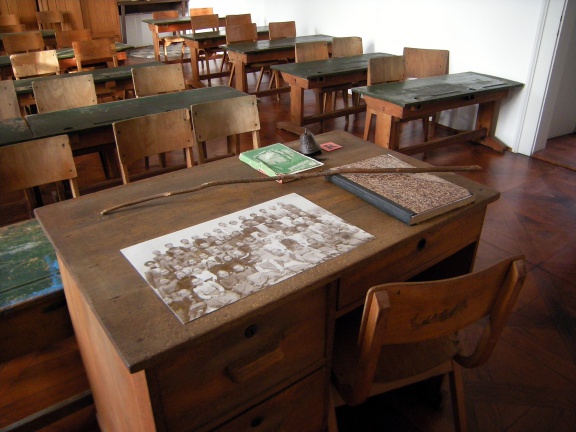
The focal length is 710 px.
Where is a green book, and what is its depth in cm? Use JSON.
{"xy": [278, 160], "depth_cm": 204.9}
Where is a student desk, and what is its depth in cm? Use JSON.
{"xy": [106, 114], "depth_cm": 309.8}
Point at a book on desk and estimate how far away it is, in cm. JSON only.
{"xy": [403, 190], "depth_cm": 180.6}
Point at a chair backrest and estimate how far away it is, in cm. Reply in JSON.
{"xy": [437, 315], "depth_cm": 150.8}
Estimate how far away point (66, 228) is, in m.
1.695
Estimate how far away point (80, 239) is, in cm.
164.5
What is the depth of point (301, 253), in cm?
156.5
